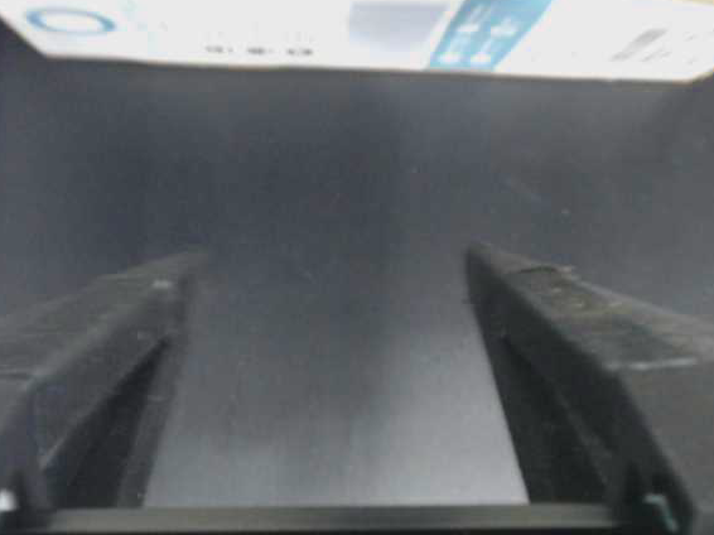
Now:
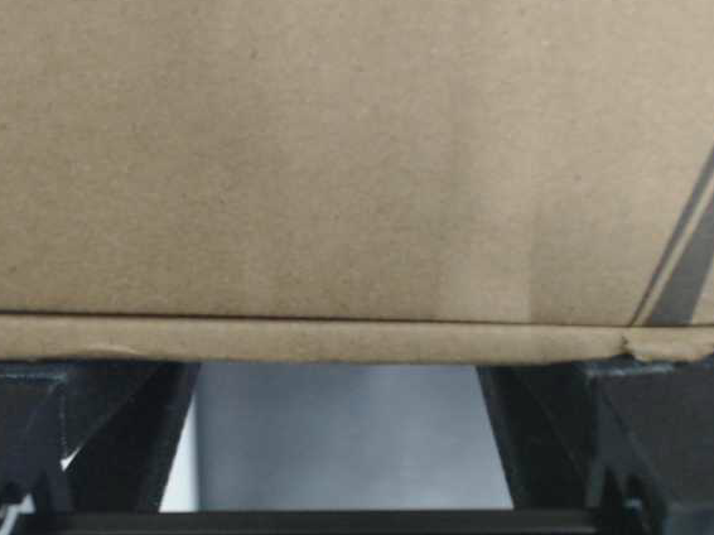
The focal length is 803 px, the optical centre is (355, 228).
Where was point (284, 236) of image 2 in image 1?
out of view
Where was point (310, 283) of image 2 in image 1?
out of view
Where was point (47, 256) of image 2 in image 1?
out of view
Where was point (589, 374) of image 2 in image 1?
moved
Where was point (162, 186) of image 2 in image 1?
out of view
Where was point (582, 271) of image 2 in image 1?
out of view
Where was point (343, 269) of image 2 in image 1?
out of view
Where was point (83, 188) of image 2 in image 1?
out of view
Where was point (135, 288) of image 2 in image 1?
out of view
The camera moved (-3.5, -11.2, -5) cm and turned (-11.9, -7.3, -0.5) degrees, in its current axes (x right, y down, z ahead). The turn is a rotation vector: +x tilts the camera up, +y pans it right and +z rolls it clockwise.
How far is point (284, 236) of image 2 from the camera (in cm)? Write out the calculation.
In image 1: out of view, so can't triangulate
Depth by eye ~ 9.1 cm
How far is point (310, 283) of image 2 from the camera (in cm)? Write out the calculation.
In image 1: out of view, so can't triangulate
Depth by eye ~ 9.3 cm
